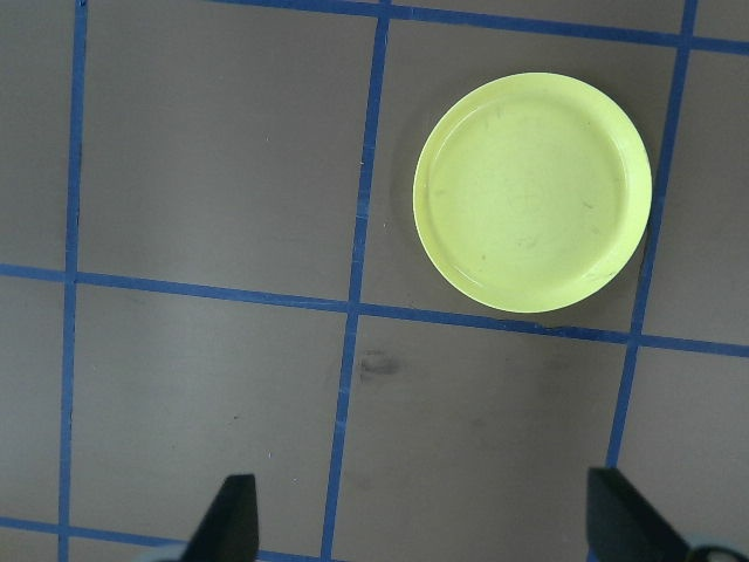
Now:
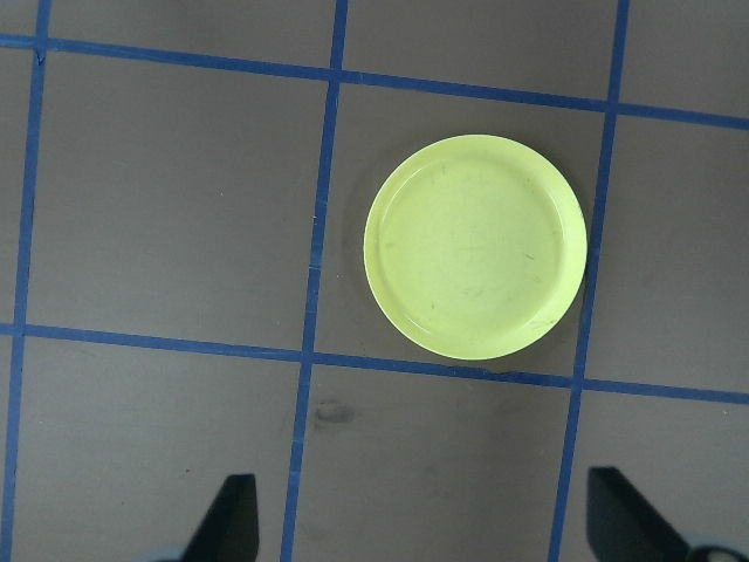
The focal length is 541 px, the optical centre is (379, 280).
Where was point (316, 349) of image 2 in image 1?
[362, 300]
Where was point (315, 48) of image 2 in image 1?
out of view
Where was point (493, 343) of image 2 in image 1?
[546, 296]
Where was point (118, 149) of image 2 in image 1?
[162, 93]
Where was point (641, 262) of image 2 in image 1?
[710, 212]
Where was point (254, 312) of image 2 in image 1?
[300, 261]
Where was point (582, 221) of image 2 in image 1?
[647, 168]
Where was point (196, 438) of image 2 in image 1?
[243, 386]
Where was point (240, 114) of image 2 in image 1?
[285, 54]
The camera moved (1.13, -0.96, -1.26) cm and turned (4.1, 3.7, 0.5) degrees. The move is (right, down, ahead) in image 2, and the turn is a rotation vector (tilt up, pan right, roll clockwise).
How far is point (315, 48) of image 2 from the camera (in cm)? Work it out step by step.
Match in image 1: out of view, so can't triangulate
Depth by eye ~ 44.7 cm
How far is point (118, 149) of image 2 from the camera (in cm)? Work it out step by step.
Match in image 1: (162, 93)
Lens distortion: small
With the camera's turn undone = (162, 93) rotated by (-4.1, -3.7, -0.5) degrees = (124, 133)
Parallax in y = 133 - 149 = -16 px
Pixels from centre = 133 - 280 = -147 px
Depth = (focal length * move down - pixels from centre * move ahead) / parallax = (541 * (-0.96) - (-147) * (-1.26)) / (-16) = (-519.36 - 185.22) / (-16) = -704.58 / (-16) = 44.0 cm
